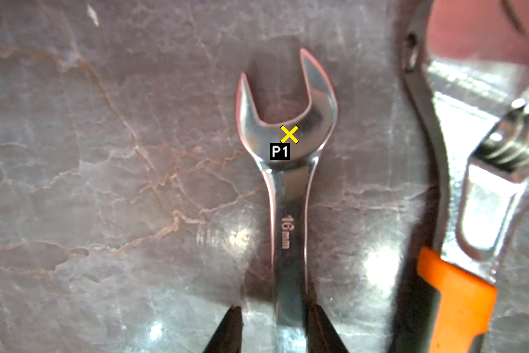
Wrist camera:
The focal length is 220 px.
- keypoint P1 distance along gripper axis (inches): 0.5
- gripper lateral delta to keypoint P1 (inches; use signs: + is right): 0.2
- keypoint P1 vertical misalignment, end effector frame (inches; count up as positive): 2.8
